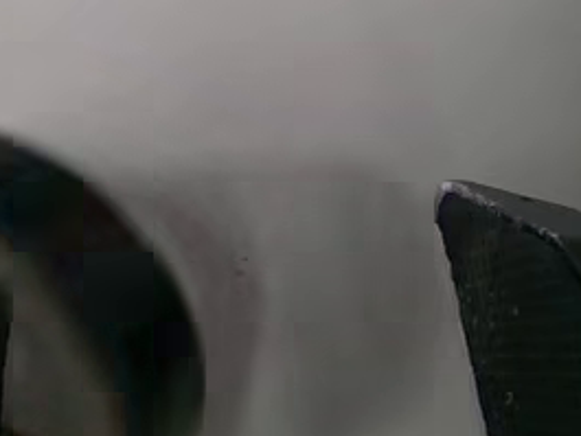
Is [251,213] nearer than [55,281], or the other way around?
[55,281]

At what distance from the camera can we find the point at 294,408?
0.100m

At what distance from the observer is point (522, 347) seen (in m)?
0.094

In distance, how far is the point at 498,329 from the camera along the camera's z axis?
0.331ft

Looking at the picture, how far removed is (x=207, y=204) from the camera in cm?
10.4

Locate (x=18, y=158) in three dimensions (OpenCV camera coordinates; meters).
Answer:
(-0.028, -0.006, 0.087)

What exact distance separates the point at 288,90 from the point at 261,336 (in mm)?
31

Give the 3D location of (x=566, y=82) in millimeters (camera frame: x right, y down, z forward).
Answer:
(35, -18, 115)

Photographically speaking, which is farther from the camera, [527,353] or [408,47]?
[408,47]

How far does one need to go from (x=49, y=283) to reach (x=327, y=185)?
4.0 cm

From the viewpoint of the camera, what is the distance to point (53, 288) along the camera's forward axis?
0.261ft

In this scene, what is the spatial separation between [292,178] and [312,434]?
0.099 ft

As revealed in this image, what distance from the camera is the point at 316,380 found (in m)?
0.101

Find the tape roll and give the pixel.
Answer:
[86,261]

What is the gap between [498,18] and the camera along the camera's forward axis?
0.117m

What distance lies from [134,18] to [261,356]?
0.151ft

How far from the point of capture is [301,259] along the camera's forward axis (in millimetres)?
105
